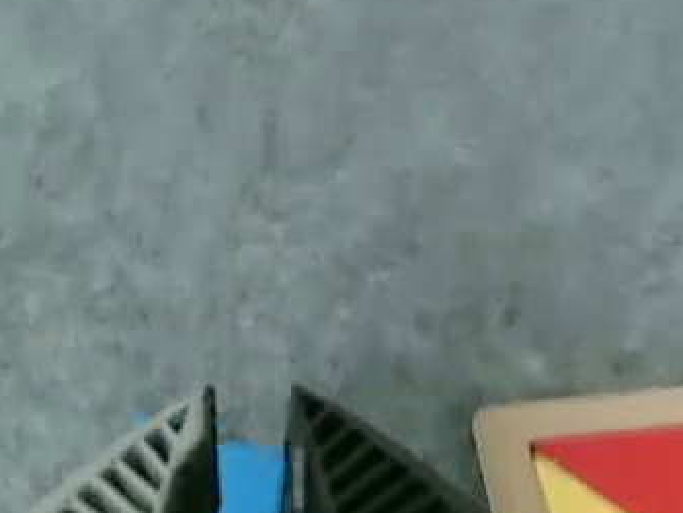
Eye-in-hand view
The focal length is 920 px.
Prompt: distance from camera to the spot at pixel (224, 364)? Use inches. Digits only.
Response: 9.0

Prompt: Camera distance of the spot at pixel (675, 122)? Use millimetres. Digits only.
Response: 286

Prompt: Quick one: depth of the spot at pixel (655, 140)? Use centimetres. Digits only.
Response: 28.1

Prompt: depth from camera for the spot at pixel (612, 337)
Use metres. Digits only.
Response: 0.241

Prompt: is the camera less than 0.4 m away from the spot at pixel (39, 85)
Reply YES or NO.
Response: YES.

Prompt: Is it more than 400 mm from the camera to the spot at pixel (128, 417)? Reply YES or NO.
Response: NO.

